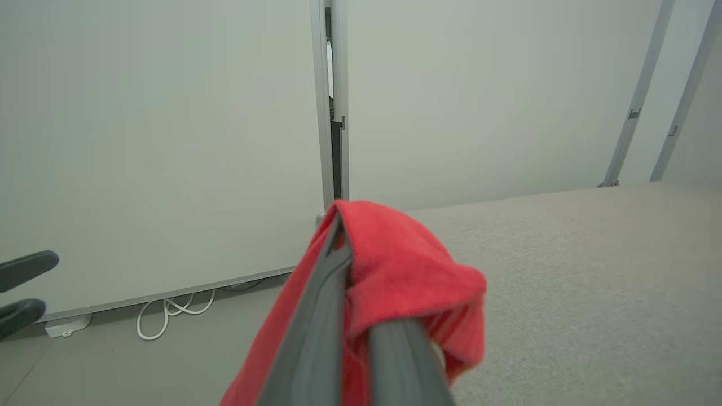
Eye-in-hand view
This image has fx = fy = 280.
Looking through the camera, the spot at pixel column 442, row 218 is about 48.8 cm away.
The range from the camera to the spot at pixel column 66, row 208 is 57.9 cm.
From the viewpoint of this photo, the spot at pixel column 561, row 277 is 33.0 cm away.
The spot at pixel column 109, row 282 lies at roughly 67.0 cm from the camera.
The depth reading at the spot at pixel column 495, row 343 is 26.0 cm.
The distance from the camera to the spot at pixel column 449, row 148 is 81.3 cm.
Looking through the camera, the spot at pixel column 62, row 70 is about 48.5 cm away.
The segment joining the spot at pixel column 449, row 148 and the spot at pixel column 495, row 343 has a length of 64.1 cm.
